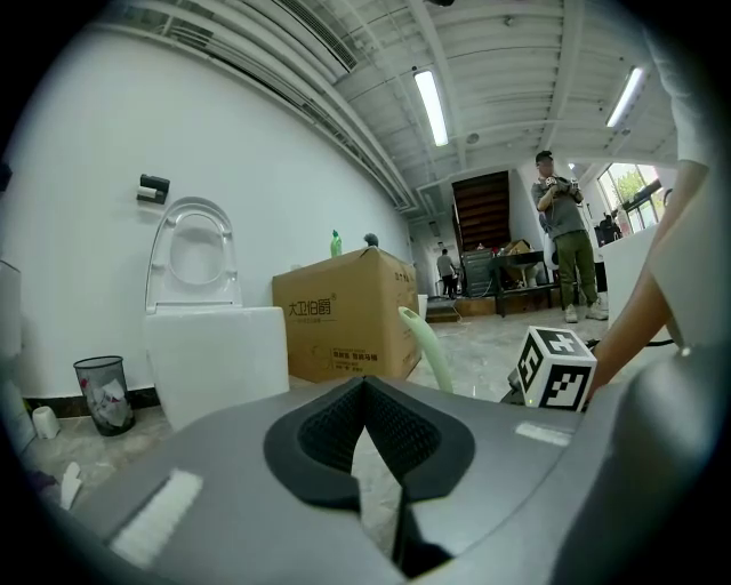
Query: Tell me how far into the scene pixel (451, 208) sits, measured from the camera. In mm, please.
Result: Roughly 3971 mm.
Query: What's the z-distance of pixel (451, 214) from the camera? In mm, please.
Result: Roughly 4221 mm.
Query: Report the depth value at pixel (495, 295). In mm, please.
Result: Roughly 2461 mm.
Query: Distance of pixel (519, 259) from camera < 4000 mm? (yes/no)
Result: Yes.
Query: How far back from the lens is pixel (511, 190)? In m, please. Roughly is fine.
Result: Roughly 2.73 m.
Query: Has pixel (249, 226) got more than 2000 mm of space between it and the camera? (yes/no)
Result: No.
